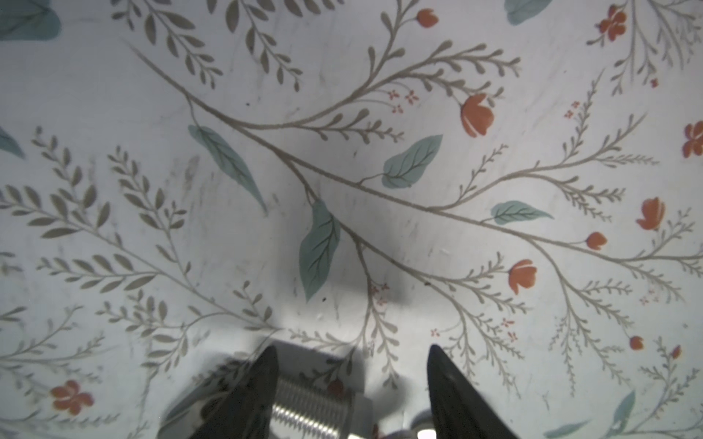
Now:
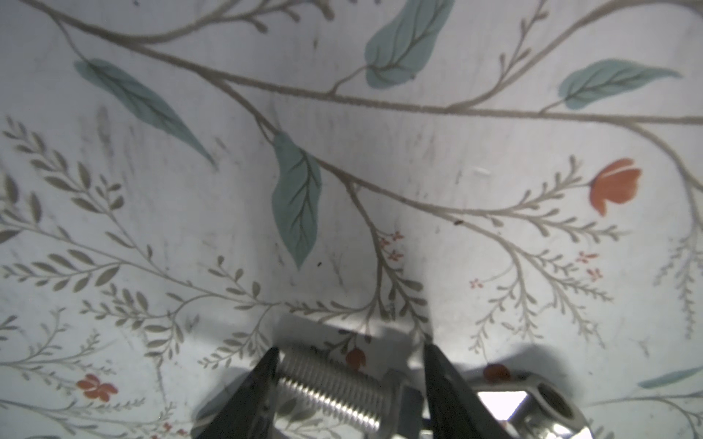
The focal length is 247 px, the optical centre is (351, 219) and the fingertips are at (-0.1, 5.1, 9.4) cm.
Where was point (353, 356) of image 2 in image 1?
[333, 387]
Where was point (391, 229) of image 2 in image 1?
[381, 280]
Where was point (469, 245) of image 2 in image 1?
[433, 301]
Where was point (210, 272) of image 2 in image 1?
[234, 293]
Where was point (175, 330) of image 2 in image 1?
[183, 342]
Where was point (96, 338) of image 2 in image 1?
[98, 341]
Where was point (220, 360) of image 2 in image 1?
[214, 378]
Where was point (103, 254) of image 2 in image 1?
[145, 263]
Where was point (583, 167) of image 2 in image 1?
[504, 260]
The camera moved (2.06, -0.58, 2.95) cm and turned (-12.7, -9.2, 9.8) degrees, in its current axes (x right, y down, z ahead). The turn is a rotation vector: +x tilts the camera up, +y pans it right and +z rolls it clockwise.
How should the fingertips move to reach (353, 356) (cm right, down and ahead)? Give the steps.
In image 1: (333, 387)
Lens distortion: small
With the camera's turn undone = (333, 387) rotated by (12.7, 9.2, -9.8) degrees = (394, 315)
Parallax in x = 394 − 353 = 41 px
Pixels from centre = 394 − 351 = 43 px
Depth = (focal length × move right − pixels from centre × move ahead) / parallax = (247 × 2.06 − 43 × 2.95) / 41 = (508.82 − 126.85) / 41 = 381.97 / 41 = 9.3 cm
Right of the camera ≈ 0.1 cm
Down from the camera ≈ 4.8 cm
Offset = (right, down, depth) − fingertips = (0.1, 4.8, 9.3) − (-0.1, 5.1, 9.4) = (0.2, -0.3, -0.1) cm
Would closing now pinch that exact spot? yes
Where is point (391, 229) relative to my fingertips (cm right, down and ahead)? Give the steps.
In image 1: (381, 280)
Lens distortion: small
With the camera's turn undone = (381, 280) rotated by (12.7, 9.2, -9.8) degrees = (426, 216)
Parallax in x = 426 − 391 = 35 px
Pixels from centre = 426 − 351 = 75 px
Depth = (focal length × move right − pixels from centre × move ahead) / parallax = (247 × 2.06 − 75 × 2.95) / 35 = (508.82 − 221.25) / 35 = 287.57 / 35 = 8.2 cm
Right of the camera = (x − centre x) × depth / focal length = (391 − 351) × 8.2 / 247 = 1.3 cm
Down from the camera = (y − centre y) × depth / focal length = (229 − 219) × 8.2 / 247 = 0.3 cm
Offset = (right, down, depth) − fingertips = (1.3, 0.3, 8.2) − (-0.1, 5.1, 9.4) = (1.4, -4.8, -1.2) cm
Would closing now pinch that exact spot? no
